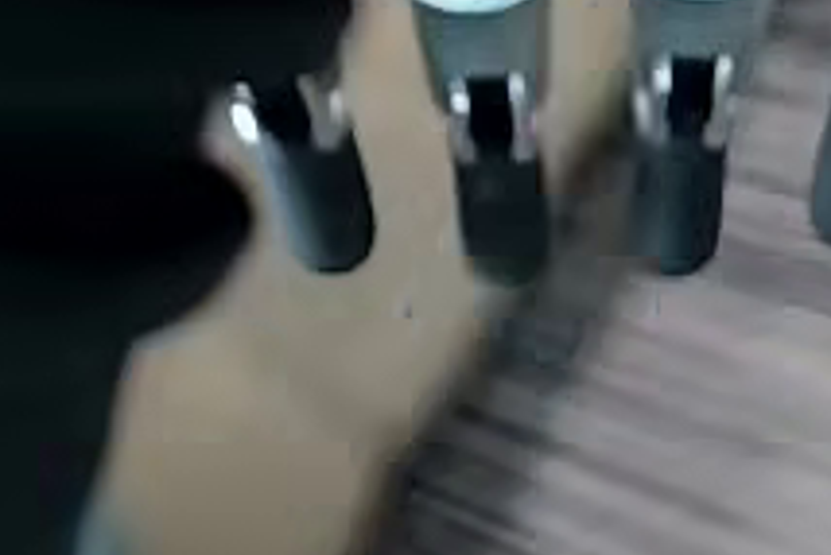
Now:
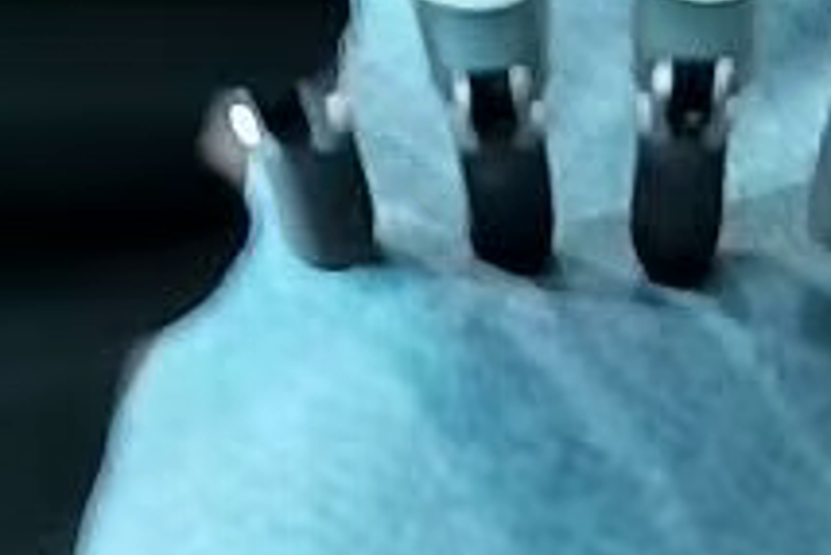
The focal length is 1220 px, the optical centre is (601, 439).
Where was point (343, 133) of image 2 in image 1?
on the gripper
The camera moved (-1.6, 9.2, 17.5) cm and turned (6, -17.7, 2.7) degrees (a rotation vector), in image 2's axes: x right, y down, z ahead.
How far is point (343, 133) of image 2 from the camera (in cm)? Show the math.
Match in image 1: it moves with the camera, so can't triangulate
Depth: about 13.8 cm
